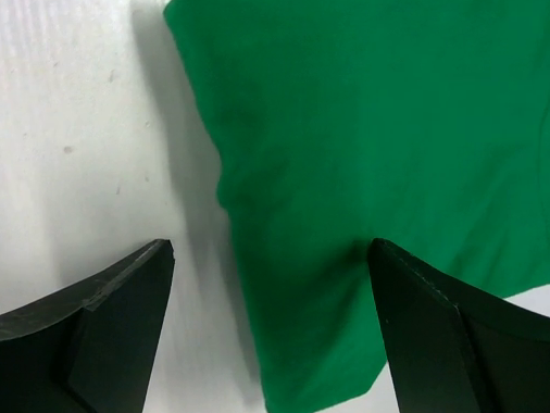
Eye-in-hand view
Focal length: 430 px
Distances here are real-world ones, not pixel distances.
how far between point <334, 40> and point <121, 147>
Roughly is fine.
Answer: Looks like 7 centimeters.
how far between point <254, 223> and point <165, 112>
Roughly is fine.
Answer: Looks like 5 centimeters.
how far between point <11, 190> and point <272, 312>
Roughly is fine.
Answer: Looks like 9 centimeters.
How much distance separates the camera from point <140, 108>? Roughly is fine.
Answer: Estimated at 13 centimeters.
Estimate the distance from the camera to point <334, 40>. Roughly is fine.
Answer: About 13 centimeters.
Point <165, 112> is how far from the camera? Roughly is fine.
Answer: It's about 14 centimeters away.
What's the range from the camera to point <272, 312>? Roughly is fine.
Answer: 15 centimeters.
